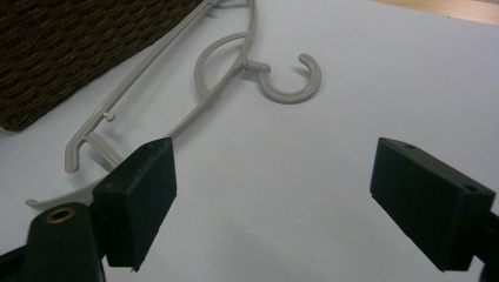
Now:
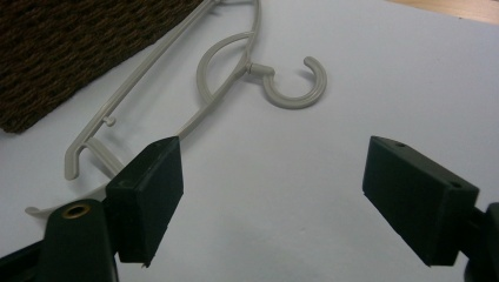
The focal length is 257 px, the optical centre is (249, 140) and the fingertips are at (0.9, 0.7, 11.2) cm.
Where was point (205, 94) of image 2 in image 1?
[203, 90]
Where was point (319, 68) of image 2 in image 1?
[314, 65]
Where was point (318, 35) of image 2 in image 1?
[312, 34]
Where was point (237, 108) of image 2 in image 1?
[234, 104]
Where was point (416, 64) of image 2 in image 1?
[408, 60]
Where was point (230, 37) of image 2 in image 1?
[226, 36]
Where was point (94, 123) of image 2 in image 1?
[94, 119]
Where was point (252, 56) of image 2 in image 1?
[249, 54]
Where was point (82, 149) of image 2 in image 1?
[83, 144]
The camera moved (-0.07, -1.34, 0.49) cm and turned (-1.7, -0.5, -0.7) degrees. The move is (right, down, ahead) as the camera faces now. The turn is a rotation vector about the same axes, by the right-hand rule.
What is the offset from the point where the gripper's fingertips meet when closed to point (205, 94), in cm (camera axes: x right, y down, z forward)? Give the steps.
In image 1: (203, 90)
Lens distortion: small
With the camera's turn undone = (203, 90) rotated by (1.7, 0.5, 0.7) degrees = (206, 82)
Disparity in y = 82 - 94 = -12 px
Pixels from centre = 82 - 140 = -58 px
Depth = (focal length · move down - pixels from centre · move ahead) / disparity = (257 · (-1.34) - (-58) · 0.49) / (-12) = (-344.38 - (-28.42)) / (-12) = -315.96 / (-12) = 26.3 cm
Right of the camera = (x - centre x) · depth / focal length = (205 - 249) · 26.3 / 257 = -4.5 cm
Down from the camera = (y - centre y) · depth / focal length = (94 - 140) · 26.3 / 257 = -4.7 cm
Offset = (right, down, depth) - fingertips = (-4.5, -4.7, 26.3) - (0.9, 0.7, 11.2) = (-5.4, -5.4, 15.1) cm
Would closing now pinch that exact spot? no
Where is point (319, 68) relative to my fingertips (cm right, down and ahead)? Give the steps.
In image 1: (314, 65)
Lens distortion: small
With the camera's turn undone = (314, 65) rotated by (1.7, 0.5, 0.7) degrees = (318, 57)
Disparity in y = 57 - 68 = -11 px
Pixels from centre = 57 - 140 = -83 px
Depth = (focal length · move down - pixels from centre · move ahead) / disparity = (257 · (-1.34) - (-83) · 0.49) / (-11) = (-344.38 - (-40.67)) / (-11) = -303.71 / (-11) = 27.6 cm
Right of the camera = (x - centre x) · depth / focal length = (319 - 249) · 27.6 / 257 = 7.5 cm
Down from the camera = (y - centre y) · depth / focal length = (68 - 140) · 27.6 / 257 = -7.7 cm
Offset = (right, down, depth) - fingertips = (7.5, -7.7, 27.6) - (0.9, 0.7, 11.2) = (6.6, -8.4, 16.4) cm
Would closing now pinch that exact spot? no
